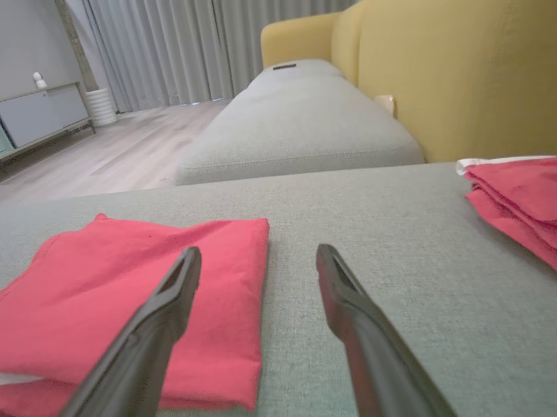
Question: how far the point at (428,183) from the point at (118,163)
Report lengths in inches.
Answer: 77.7

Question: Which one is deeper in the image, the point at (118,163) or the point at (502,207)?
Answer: point at (118,163)

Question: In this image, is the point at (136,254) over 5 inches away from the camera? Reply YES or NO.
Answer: YES.

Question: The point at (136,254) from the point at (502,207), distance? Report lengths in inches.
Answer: 12.1

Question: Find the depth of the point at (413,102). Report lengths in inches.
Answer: 28.8

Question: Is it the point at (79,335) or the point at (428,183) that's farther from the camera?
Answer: point at (428,183)

